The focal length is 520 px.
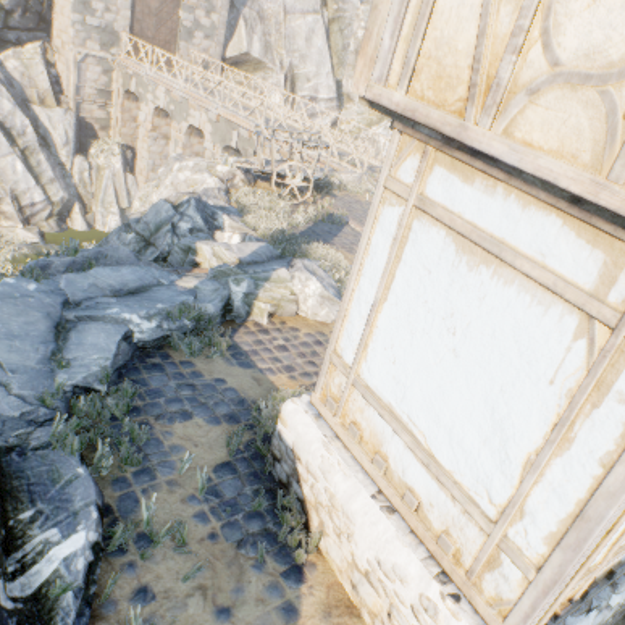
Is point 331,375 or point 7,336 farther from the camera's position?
point 7,336

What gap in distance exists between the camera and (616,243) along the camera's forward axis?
2.80 metres

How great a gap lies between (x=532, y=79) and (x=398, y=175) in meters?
1.45

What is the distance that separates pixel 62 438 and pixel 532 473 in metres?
4.36

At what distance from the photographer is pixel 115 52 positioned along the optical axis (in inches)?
1216

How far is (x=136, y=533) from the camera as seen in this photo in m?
4.88

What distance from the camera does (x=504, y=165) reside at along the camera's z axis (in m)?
3.33

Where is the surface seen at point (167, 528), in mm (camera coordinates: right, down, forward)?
(-1355, 2077, 4983)

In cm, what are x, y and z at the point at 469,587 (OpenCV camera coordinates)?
(122, 213, 373)

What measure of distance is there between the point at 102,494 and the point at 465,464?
3.48 meters

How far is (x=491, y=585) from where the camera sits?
361 centimetres

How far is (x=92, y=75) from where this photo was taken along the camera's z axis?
30.7 meters

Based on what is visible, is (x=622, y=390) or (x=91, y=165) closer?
(x=622, y=390)

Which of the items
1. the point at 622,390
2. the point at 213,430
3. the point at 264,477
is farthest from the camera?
the point at 213,430

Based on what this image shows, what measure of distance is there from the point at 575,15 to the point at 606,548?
3.40 metres

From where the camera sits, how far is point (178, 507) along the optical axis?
522 centimetres

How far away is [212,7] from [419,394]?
115 ft

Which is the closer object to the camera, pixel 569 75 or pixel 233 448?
pixel 569 75

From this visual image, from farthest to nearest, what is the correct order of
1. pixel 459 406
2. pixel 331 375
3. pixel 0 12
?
pixel 0 12
pixel 331 375
pixel 459 406

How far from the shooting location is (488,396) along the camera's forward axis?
3.60 m

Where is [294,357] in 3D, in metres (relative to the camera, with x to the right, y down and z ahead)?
(-0.24, 0.74, 8.19)

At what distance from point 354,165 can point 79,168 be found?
53.1 ft

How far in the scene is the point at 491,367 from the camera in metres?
3.57
